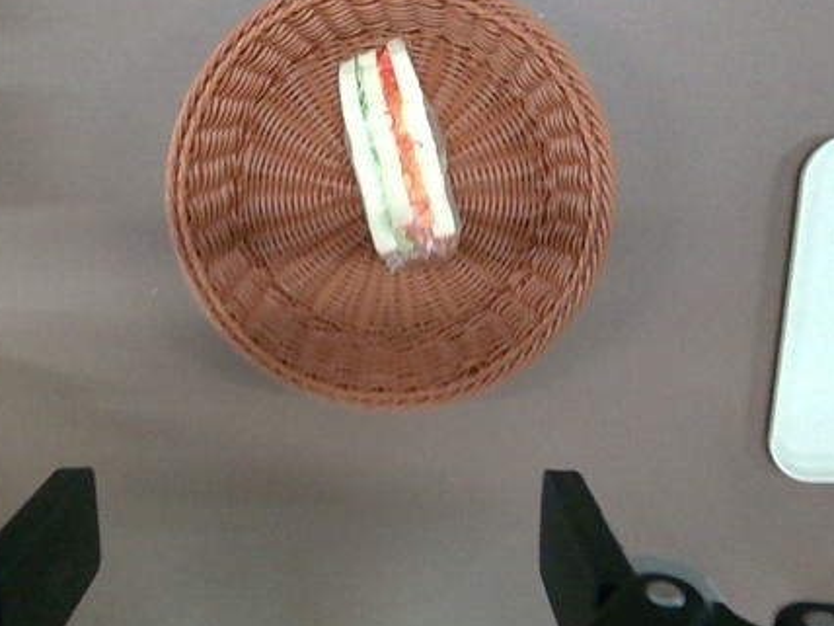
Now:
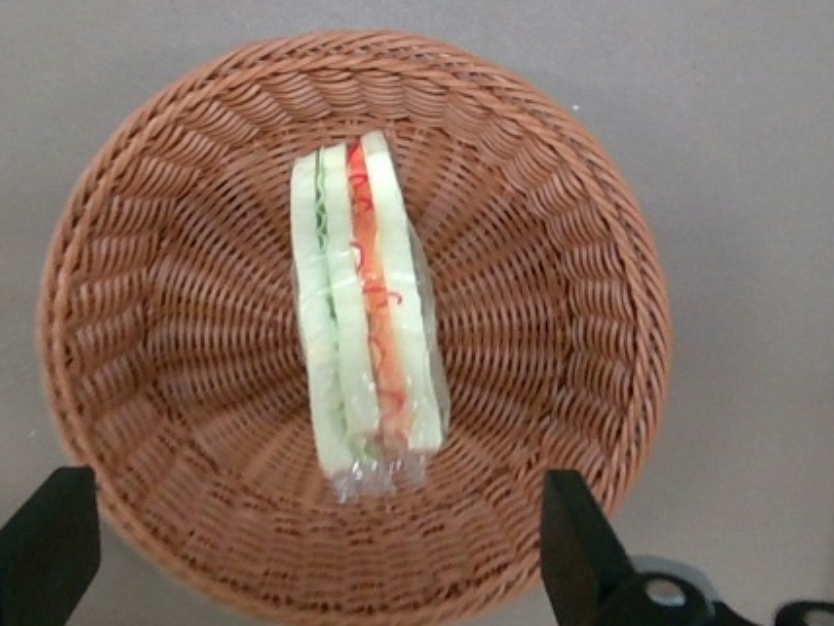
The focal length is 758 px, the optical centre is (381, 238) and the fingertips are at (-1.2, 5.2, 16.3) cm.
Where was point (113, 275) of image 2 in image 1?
[214, 158]
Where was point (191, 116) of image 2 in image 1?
[267, 35]
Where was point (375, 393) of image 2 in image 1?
[409, 203]
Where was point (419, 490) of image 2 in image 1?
[444, 309]
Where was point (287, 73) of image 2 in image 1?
out of view
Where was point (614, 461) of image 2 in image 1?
[581, 267]
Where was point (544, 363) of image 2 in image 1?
[529, 206]
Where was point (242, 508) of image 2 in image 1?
[314, 329]
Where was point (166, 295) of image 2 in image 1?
[251, 174]
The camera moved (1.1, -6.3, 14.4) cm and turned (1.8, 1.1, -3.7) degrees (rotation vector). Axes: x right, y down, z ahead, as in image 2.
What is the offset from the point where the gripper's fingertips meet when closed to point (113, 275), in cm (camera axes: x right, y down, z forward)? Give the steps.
Same point in image 1: (214, 158)
Lens distortion: small
Without the rotation = (214, 158) rotated by (-1.8, -1.1, 3.7) degrees = (204, 171)
Disparity in y = 171 - 275 = -104 px
Pixels from centre = 171 - 238 = -67 px
Depth = (focal length * move down - pixels from centre * move ahead) / disparity = (758 * (-6.3) - (-67) * 14.4) / (-104) = (-4775.4 - (-964.8)) / (-104) = -3810.6 / (-104) = 36.6 cm
Right of the camera = (x - centre x) * depth / focal length = (113 - 381) * 36.6 / 758 = -12.9 cm
Down from the camera = (y - centre y) * depth / focal length = (275 - 238) * 36.6 / 758 = 1.8 cm
Offset = (right, down, depth) - fingertips = (-12.9, 1.8, 36.6) - (-1.2, 5.2, 16.3) = (-11.7, -3.4, 20.3) cm
Between the fingers? no
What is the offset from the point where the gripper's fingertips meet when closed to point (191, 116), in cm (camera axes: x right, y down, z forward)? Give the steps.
Same point in image 1: (267, 35)
Lens distortion: small
Without the rotation = (267, 35) rotated by (-1.8, -1.1, 3.7) degrees = (266, 52)
Disparity in x = 266 - 191 = 75 px
Pixels from centre = 266 - 381 = -115 px
Depth = (focal length * move right - pixels from centre * move ahead) / disparity = (758 * 1.1 - (-115) * 14.4) / 75 = (833.8 - (-1656)) / 75 = 2489.8 / 75 = 33.2 cm
Right of the camera = (x - centre x) * depth / focal length = (191 - 381) * 33.2 / 758 = -8.3 cm
Down from the camera = (y - centre y) * depth / focal length = (116 - 238) * 33.2 / 758 = -5.3 cm
Offset = (right, down, depth) - fingertips = (-8.3, -5.3, 33.2) - (-1.2, 5.2, 16.3) = (-7.1, -10.5, 16.9) cm
Between the fingers? no
